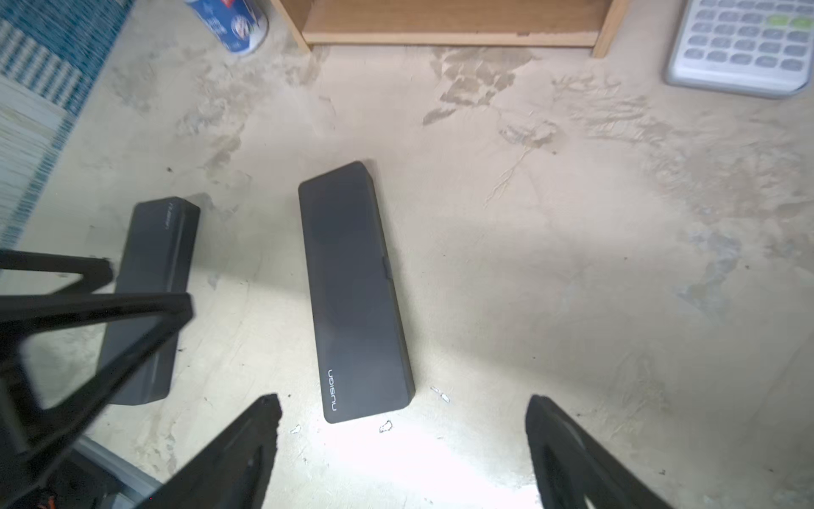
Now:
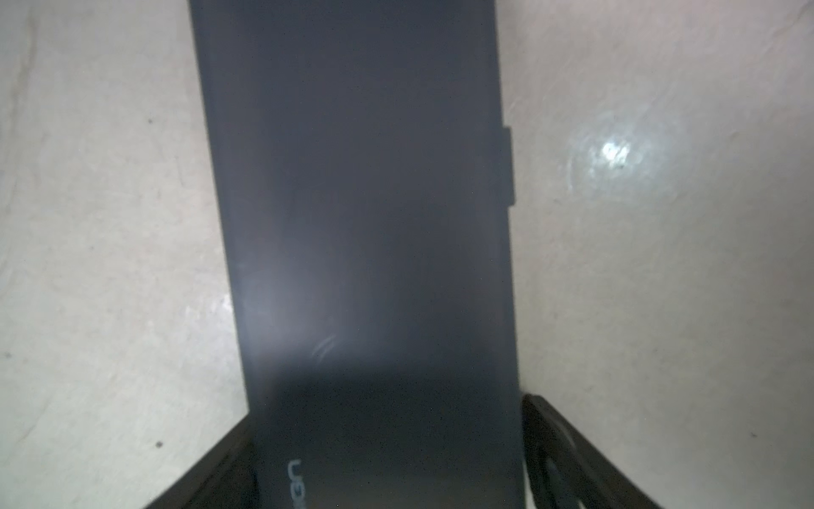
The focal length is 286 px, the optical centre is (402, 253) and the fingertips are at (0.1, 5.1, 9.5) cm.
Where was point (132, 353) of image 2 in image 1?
[282, 357]
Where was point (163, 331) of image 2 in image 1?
[292, 346]
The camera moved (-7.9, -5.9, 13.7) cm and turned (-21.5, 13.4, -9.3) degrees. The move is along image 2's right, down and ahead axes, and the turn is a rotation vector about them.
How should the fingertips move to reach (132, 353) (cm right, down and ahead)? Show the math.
Same point in image 1: (282, 357)
Lens distortion: small, but non-square pixels can throw off triangulation
Estimated depth ≈ 9.2 cm
Right of the camera ≈ -8.7 cm
Down from the camera ≈ 3.0 cm
From the fingertips = (right, down, depth) - fingertips = (-8.7, 3.0, 9.2) - (0.1, 5.1, 9.5) = (-8.8, -2.1, -0.3) cm
Between the fingers? no
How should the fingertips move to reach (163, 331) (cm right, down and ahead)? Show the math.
Same point in image 1: (292, 346)
Lens distortion: small, but non-square pixels can throw off triangulation
Estimated depth ≈ 9.1 cm
Right of the camera ≈ -7.7 cm
Down from the camera ≈ 2.3 cm
From the fingertips = (right, down, depth) - fingertips = (-7.7, 2.3, 9.1) - (0.1, 5.1, 9.5) = (-7.8, -2.8, -0.4) cm
Between the fingers? no
